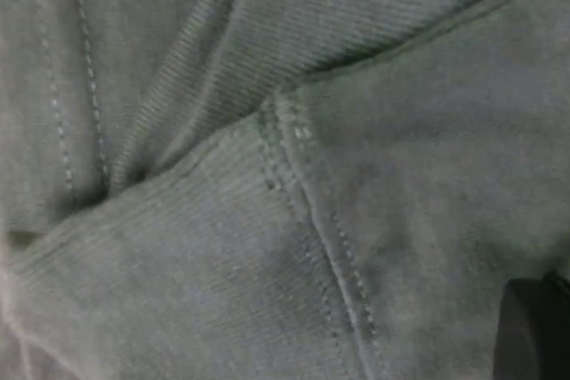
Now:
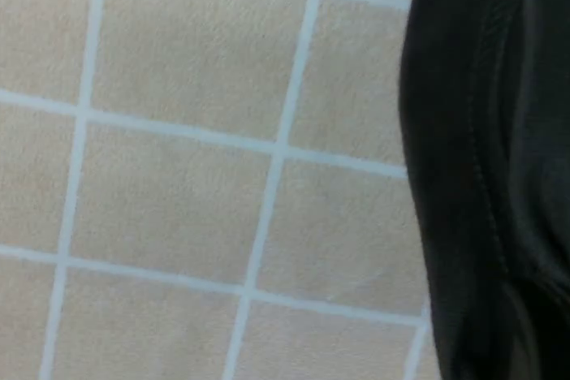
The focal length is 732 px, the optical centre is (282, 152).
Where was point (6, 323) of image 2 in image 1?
out of view
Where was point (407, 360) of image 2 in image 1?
out of view
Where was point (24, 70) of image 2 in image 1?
out of view
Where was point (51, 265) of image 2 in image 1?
out of view
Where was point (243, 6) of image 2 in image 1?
out of view
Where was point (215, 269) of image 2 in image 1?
out of view
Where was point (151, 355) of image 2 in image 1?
out of view
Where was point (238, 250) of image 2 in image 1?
out of view
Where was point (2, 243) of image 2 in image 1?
out of view
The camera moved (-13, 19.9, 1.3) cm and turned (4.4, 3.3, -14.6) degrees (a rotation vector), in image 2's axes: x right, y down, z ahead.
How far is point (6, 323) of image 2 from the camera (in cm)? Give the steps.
Same point in image 1: out of view, so can't triangulate
Depth ≈ 19.5 cm
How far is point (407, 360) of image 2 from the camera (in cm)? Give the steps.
Same point in image 1: out of view, so can't triangulate
Depth ≈ 20.1 cm
